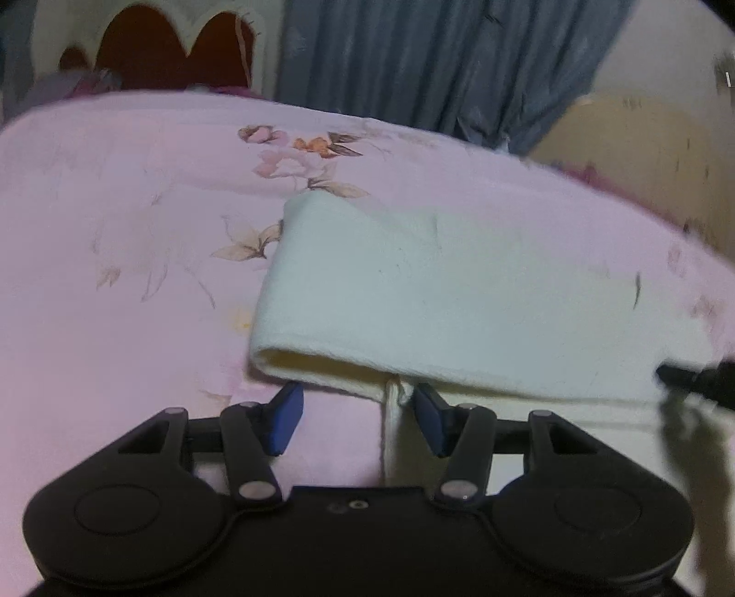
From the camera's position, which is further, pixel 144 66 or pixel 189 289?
pixel 144 66

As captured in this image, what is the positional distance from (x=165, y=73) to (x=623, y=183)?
2.289m

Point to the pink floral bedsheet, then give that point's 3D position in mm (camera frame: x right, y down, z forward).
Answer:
(115,276), at (-152, -21, 174)

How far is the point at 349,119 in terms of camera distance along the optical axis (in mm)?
383

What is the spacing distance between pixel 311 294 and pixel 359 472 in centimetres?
8.5

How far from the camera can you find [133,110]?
30.1 cm

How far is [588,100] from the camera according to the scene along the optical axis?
1.035 metres

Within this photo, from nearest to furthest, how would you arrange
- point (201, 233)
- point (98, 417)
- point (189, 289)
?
point (98, 417)
point (189, 289)
point (201, 233)

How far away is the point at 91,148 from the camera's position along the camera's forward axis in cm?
24.0

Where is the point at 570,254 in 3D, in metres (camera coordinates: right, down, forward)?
(0.200, -0.052, 0.276)

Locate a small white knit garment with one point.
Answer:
(460, 294)

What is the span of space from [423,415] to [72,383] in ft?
0.565

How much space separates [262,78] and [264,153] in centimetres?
129.7

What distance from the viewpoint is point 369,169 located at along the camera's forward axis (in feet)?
0.953

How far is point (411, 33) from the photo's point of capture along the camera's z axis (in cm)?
99.4

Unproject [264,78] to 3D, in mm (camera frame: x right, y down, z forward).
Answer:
(-405, -997, 1192)

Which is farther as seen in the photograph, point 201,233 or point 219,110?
point 219,110

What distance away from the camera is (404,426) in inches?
5.79

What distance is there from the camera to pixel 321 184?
0.260m
